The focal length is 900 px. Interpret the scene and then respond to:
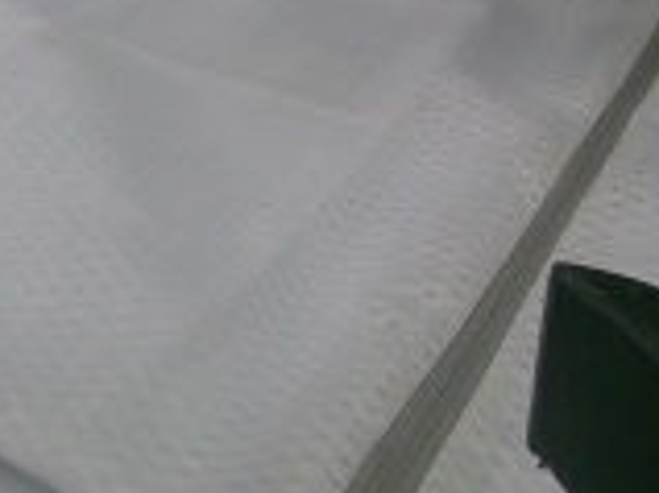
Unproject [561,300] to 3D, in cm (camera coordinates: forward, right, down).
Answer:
(10.3, 2.4, 0.6)

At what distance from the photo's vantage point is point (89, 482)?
0.199m

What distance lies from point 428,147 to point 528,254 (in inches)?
2.64

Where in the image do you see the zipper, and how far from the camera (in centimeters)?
(511, 271), 27.4 centimeters

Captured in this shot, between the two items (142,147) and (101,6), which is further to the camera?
(101,6)

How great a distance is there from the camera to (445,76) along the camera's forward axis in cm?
37.7

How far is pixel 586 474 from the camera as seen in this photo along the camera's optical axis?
0.098 metres

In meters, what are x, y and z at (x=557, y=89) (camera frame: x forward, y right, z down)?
(0.374, 0.086, -0.061)

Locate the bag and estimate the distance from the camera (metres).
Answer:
[159, 163], 0.310 metres

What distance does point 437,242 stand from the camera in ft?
0.933

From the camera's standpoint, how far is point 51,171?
0.986ft

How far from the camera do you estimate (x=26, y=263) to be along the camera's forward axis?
10.27 inches

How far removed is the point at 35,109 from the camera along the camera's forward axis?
1.085 feet

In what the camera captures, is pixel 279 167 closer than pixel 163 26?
Yes

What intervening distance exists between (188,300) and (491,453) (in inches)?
3.58

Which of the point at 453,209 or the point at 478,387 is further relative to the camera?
the point at 453,209

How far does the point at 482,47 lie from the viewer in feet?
1.315

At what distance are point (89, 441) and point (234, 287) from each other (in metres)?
0.069
